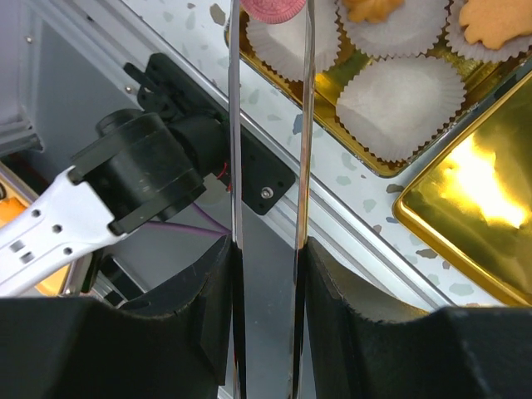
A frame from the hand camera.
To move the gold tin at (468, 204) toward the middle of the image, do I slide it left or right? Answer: left
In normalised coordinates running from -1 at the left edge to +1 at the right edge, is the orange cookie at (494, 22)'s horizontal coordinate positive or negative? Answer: positive
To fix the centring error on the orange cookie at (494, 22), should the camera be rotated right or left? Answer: right
